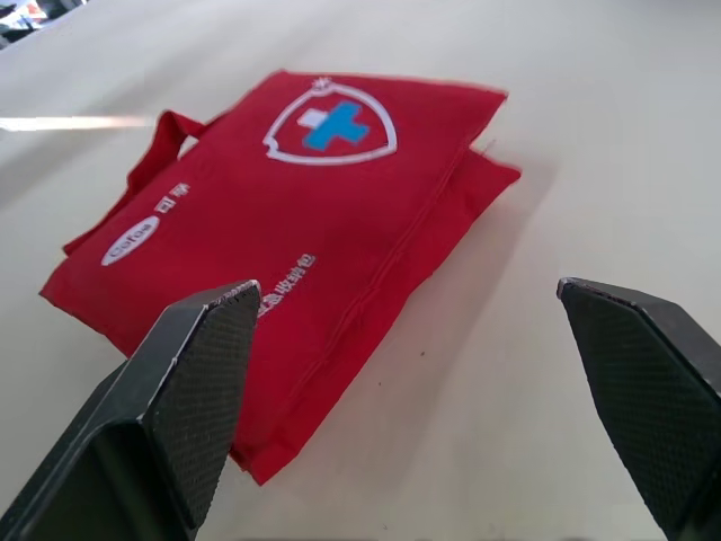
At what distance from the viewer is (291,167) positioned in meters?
0.20

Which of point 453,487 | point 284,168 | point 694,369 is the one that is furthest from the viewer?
point 284,168

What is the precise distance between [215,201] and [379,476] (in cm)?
13.5

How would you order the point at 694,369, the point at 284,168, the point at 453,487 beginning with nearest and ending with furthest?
the point at 694,369 < the point at 453,487 < the point at 284,168

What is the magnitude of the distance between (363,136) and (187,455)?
167 millimetres

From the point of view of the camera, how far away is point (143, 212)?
20.5 centimetres

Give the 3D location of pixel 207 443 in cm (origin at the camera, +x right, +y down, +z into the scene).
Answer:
(-2.5, 2.8, 7.0)

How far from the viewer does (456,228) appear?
0.624 ft

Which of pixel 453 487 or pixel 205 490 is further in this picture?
pixel 453 487

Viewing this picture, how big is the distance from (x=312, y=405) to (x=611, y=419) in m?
0.10

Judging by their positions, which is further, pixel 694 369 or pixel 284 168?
pixel 284 168

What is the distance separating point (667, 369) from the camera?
65mm

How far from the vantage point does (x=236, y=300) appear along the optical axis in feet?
0.29

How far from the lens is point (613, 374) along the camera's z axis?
8.1 centimetres

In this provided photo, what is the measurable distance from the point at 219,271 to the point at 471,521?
12.5 centimetres

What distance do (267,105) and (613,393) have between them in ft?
0.69

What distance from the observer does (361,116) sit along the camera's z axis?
0.21 meters

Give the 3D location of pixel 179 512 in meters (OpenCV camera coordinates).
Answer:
(-0.027, 0.035, 0.063)

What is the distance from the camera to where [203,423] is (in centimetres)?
6.9

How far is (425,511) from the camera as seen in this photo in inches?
5.48

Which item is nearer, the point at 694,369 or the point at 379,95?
the point at 694,369

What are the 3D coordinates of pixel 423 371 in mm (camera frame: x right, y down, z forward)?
(23, 39, 170)

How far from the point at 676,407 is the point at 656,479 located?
0.046 feet
